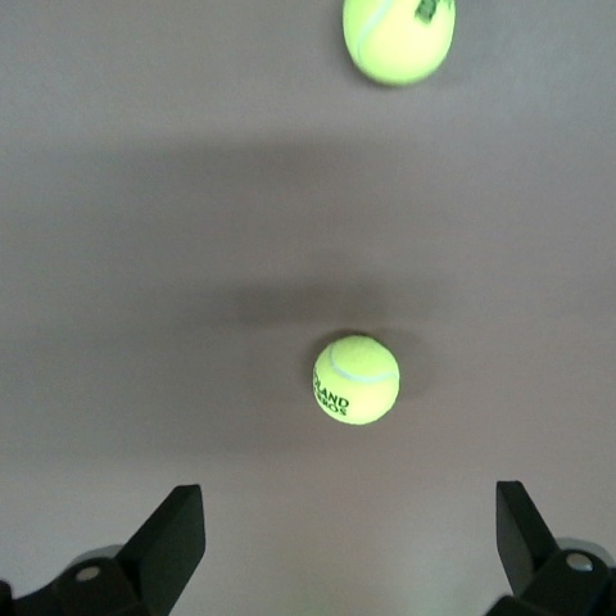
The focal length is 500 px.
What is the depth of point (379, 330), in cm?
40.5
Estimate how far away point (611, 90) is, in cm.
33.6
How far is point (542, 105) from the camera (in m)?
0.340
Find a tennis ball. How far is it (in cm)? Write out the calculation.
Position in the image: (398, 39)
Edge pixels: (345, 42), (451, 42)
Size in the image = 451 − 345 = 106 px
Actual size ≈ 6.2 cm
Distance = focal length × actual size ÷ size in the image = 500 × 6.2 ÷ 106 = 29.2 cm
